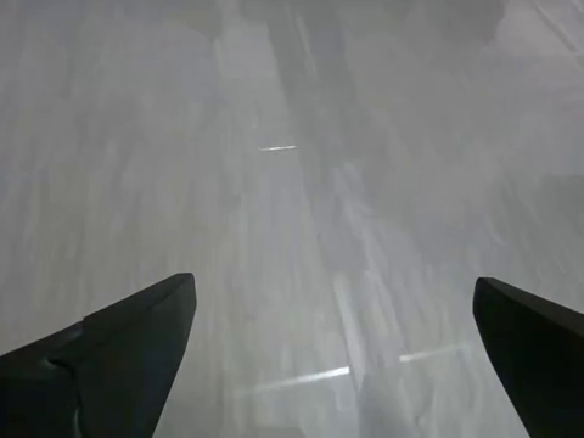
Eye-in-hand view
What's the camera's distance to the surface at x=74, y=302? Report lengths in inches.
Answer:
6.7
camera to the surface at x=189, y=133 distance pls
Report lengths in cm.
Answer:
22.3
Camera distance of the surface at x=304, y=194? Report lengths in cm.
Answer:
20.6
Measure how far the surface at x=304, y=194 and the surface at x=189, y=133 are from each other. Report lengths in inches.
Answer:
3.0
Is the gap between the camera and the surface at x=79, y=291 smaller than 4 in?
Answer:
Nope
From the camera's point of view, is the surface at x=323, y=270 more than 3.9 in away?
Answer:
Yep
